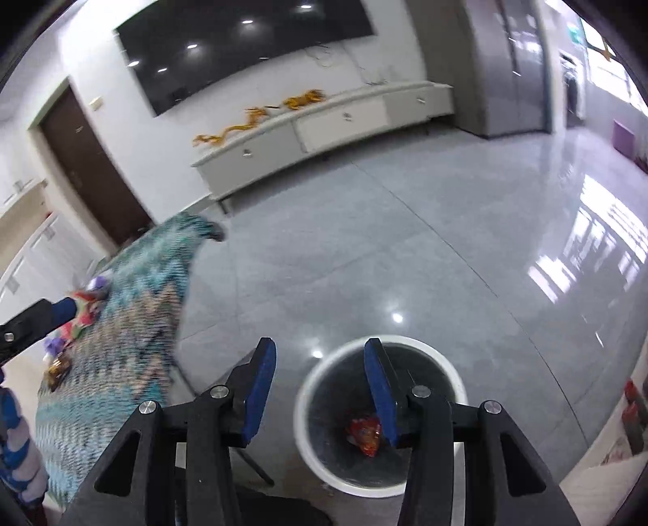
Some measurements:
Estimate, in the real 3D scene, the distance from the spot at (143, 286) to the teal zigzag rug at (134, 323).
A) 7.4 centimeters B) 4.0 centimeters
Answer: A)
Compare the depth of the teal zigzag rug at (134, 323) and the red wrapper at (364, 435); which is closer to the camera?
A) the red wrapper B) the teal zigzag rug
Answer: B)
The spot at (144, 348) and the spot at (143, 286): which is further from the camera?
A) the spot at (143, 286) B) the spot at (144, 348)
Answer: A)
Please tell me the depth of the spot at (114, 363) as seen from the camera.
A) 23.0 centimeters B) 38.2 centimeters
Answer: A)
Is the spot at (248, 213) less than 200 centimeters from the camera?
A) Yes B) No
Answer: A)
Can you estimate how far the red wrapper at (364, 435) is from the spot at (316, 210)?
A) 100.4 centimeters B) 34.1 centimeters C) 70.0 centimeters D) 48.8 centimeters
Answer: A)
